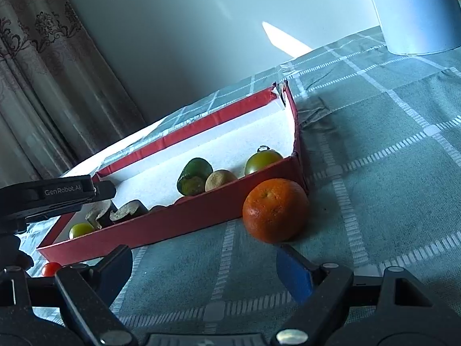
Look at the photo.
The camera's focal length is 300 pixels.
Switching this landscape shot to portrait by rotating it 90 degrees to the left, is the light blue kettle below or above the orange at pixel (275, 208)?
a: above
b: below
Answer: a
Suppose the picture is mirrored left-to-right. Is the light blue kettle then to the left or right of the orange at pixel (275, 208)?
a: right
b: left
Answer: b
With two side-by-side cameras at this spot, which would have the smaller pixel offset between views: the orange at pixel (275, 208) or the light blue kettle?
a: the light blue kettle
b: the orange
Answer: a
